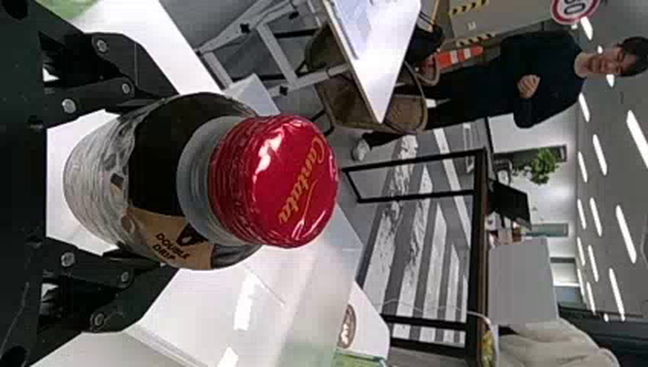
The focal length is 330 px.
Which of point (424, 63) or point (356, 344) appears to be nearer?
point (356, 344)

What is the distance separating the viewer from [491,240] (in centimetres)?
156.3

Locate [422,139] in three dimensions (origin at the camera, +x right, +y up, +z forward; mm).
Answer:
(1256, 543, 4233)

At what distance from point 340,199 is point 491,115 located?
1.126 metres

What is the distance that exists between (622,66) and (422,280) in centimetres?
261.9

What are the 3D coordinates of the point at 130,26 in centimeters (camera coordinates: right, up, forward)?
(-20.4, 16.4, 34.6)

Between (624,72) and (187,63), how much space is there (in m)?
2.194

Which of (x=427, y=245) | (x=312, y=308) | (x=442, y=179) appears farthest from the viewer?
(x=442, y=179)

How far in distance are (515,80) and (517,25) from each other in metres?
5.894

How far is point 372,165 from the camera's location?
7.383 ft

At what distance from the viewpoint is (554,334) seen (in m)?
1.433

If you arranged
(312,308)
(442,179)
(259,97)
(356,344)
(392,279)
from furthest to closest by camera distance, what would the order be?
(442,179), (392,279), (356,344), (312,308), (259,97)

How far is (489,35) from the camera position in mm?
6847

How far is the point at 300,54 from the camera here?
6.479 ft

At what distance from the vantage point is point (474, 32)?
22.513ft

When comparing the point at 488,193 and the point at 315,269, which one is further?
the point at 488,193

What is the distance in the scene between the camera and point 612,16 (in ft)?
18.059

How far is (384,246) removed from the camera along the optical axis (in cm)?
290.1

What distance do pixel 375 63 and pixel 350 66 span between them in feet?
0.653

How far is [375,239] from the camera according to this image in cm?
276.1

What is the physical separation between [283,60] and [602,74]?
5.750 ft

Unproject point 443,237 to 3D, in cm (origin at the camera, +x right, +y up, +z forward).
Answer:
(167.7, -78.0, 463.4)

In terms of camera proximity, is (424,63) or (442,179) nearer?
(424,63)
